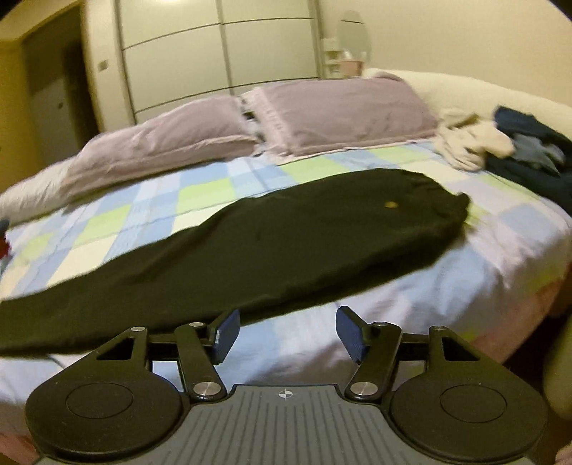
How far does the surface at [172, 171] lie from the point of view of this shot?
~837 mm

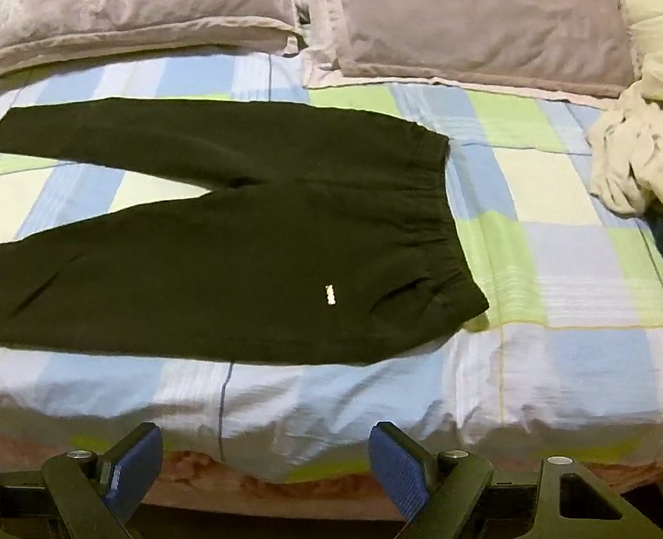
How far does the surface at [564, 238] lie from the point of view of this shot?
~613 mm

